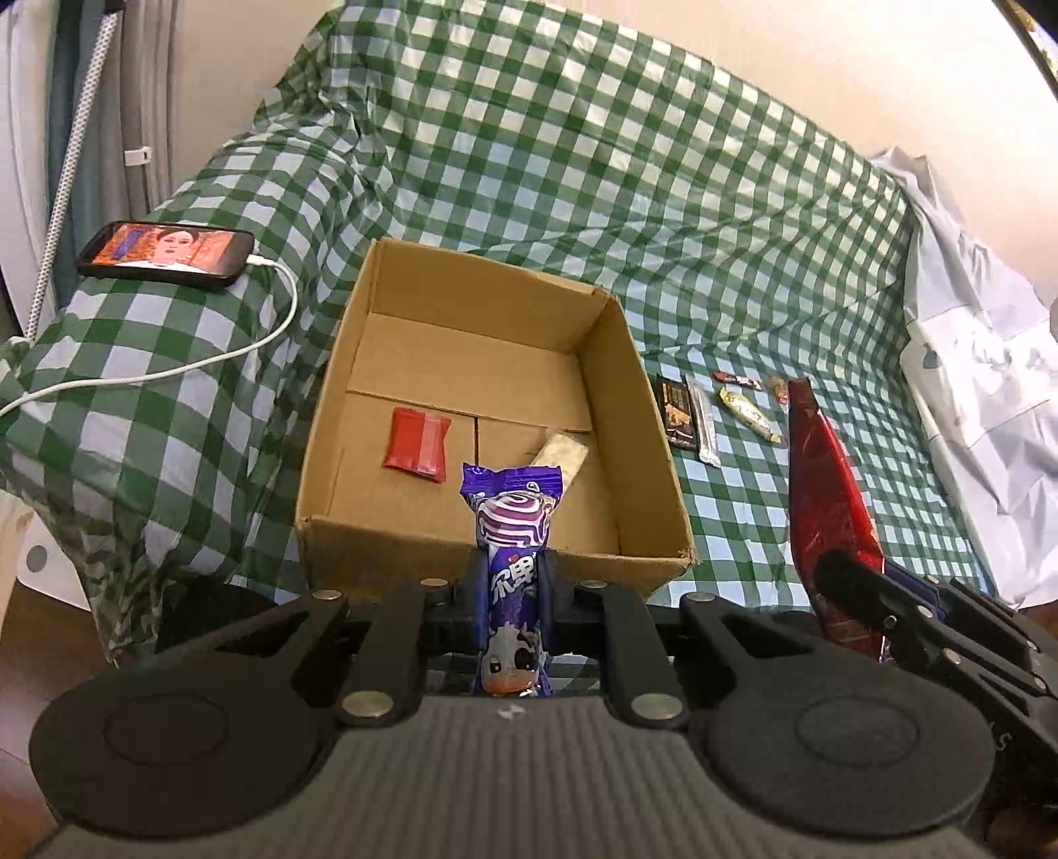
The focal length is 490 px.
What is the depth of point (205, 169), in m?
0.421
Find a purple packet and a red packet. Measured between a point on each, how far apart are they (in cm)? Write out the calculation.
Purple packet: pixel (512, 502), depth ~ 15.2 cm
Red packet: pixel (416, 433), depth ~ 44.4 cm
Difference across the image ~ 9.2 cm
Depth difference = 44.4 - 15.2 = 29.2 cm
Straight-line distance = sqrt(difference across the image**2 + depth difference**2) = sqrt(9.2**2 + 29.2**2) = 30.6 cm
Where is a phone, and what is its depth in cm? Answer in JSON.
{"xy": [185, 254], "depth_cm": 31.3}
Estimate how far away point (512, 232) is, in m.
0.717
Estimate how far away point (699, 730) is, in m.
0.054
